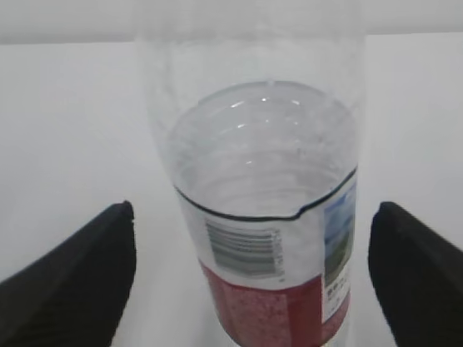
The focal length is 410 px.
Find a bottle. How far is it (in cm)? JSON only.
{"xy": [250, 31], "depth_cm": 44.1}
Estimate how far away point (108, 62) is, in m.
0.424
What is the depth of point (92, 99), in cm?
37.6
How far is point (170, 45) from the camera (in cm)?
43.9
